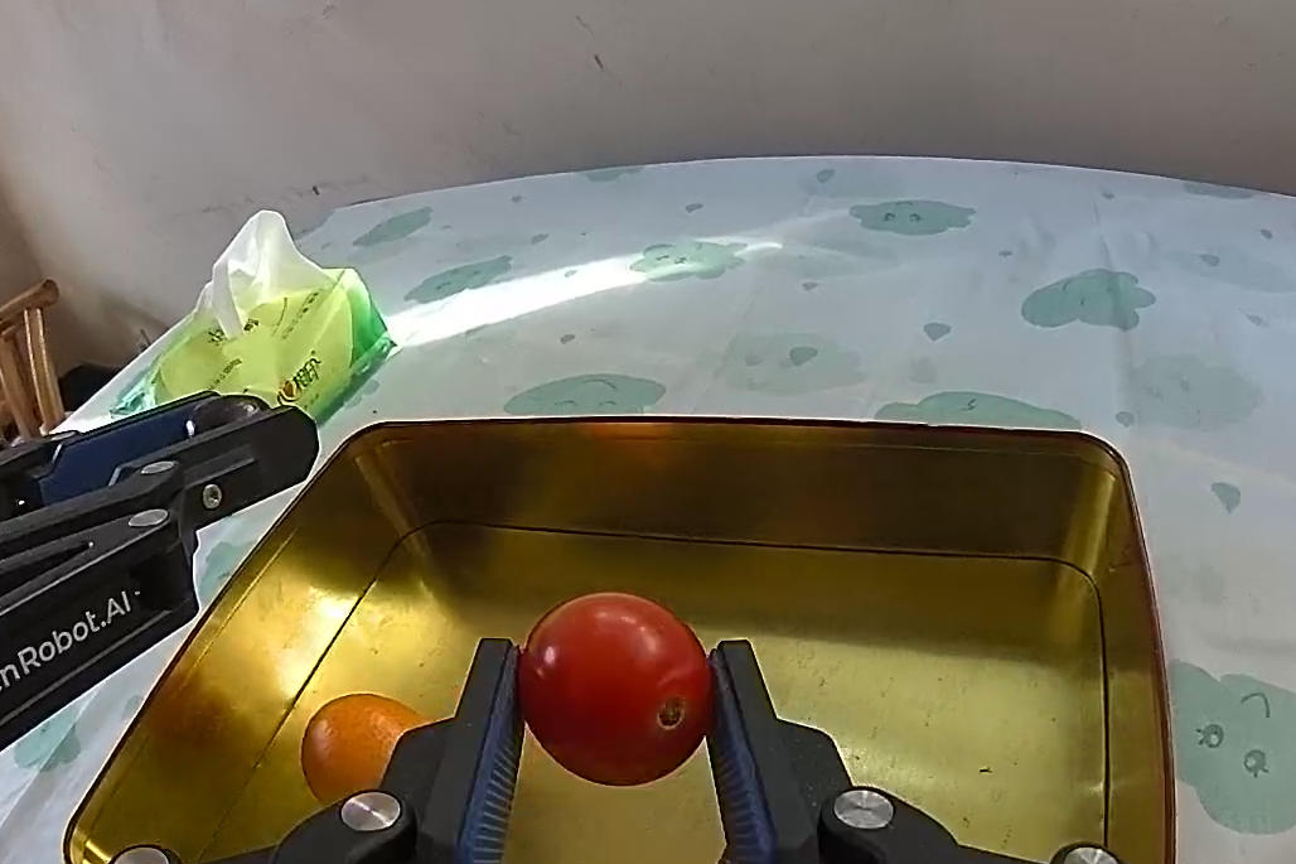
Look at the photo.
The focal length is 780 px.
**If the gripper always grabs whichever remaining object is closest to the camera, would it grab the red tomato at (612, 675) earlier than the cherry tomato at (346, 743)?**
Yes

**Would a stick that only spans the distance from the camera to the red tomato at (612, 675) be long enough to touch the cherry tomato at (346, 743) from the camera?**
No

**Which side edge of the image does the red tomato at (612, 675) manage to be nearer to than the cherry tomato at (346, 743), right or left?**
Right

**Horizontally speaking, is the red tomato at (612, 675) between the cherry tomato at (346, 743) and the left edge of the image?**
No

